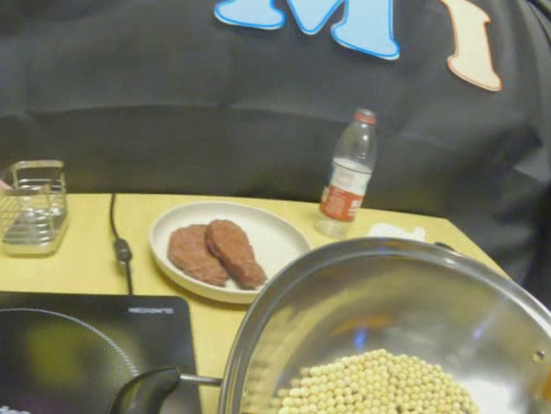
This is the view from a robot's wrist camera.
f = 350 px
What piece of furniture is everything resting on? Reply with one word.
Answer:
Table
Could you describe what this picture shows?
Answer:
A light wooden-looking table against a black backdrop with big cut-out letters holds a cooktop, a plate of what looks like meat, a bottle and a wire basket, with a metal pan of pale beans in front.
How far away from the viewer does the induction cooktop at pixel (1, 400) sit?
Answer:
5.4 in
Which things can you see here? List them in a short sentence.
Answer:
I can see a black cooktop, a metal pan of pale round beans, a plate with two brown pieces that look like meat, a plastic bottle and a wire basket.
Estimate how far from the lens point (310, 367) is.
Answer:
8.4 in
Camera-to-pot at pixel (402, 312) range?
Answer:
10.1 in
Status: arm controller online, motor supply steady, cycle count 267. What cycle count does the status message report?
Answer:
267 cycles
